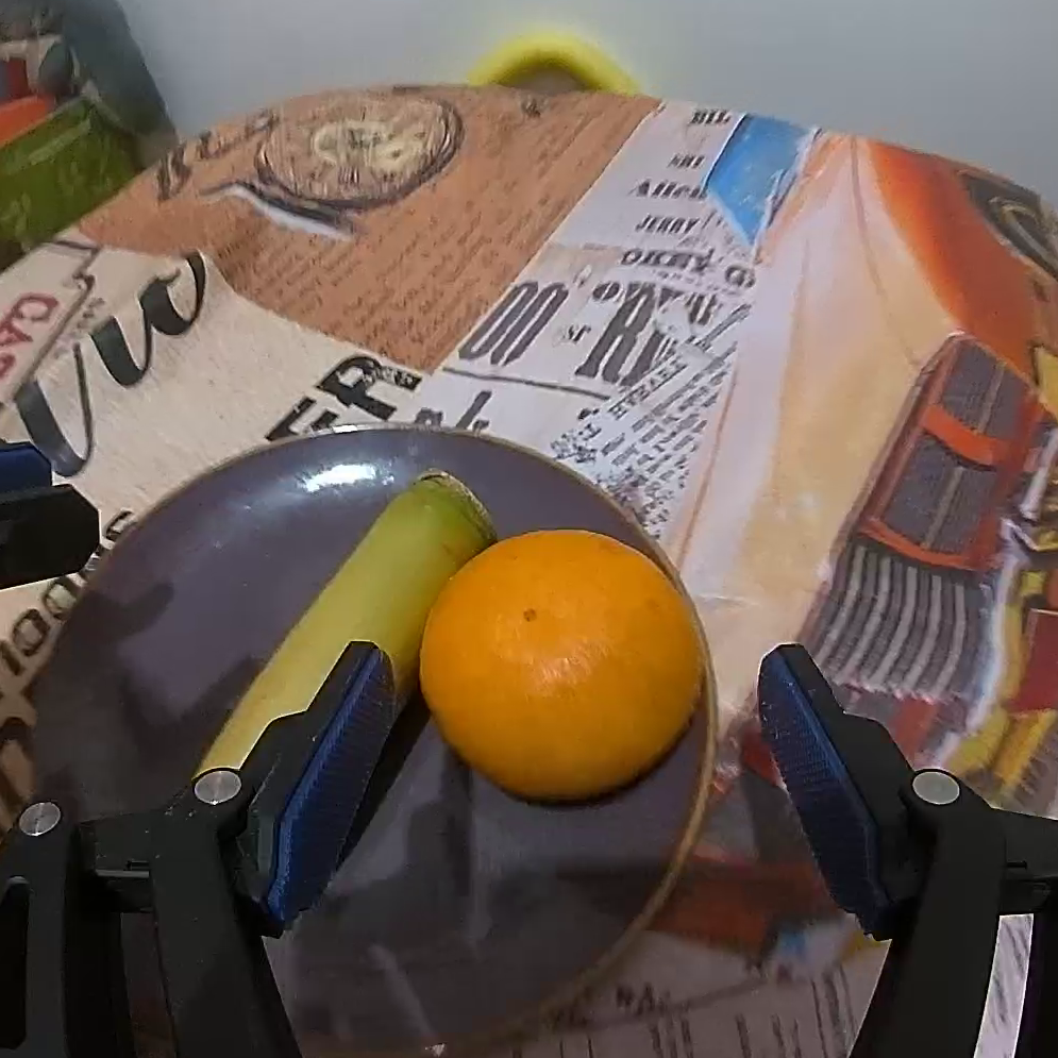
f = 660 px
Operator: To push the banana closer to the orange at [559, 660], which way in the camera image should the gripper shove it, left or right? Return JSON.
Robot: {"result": "right"}
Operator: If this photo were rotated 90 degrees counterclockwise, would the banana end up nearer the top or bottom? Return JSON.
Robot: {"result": "bottom"}
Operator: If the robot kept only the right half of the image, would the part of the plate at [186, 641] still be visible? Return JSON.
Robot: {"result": "no"}
